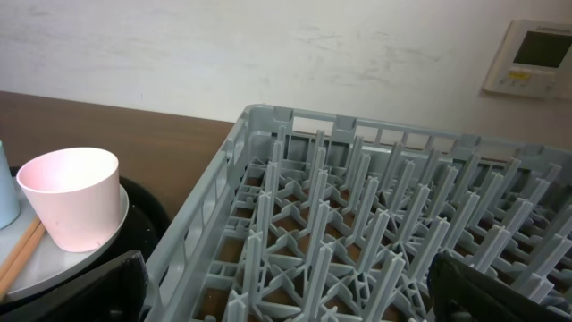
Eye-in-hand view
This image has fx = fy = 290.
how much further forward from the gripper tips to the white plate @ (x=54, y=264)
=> 13.4 centimetres.
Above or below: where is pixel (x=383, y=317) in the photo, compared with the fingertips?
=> Below.
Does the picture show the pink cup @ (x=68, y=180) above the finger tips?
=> Yes.
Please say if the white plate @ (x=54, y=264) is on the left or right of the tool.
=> Left.
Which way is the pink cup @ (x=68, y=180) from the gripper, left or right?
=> Left.
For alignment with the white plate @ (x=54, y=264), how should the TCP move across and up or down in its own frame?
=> 21.8 centimetres left, 13.2 centimetres down.
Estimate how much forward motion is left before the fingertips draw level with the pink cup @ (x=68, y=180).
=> 17.9 centimetres.
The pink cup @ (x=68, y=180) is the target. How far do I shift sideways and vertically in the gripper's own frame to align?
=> 21.6 centimetres left, 6.6 centimetres down.
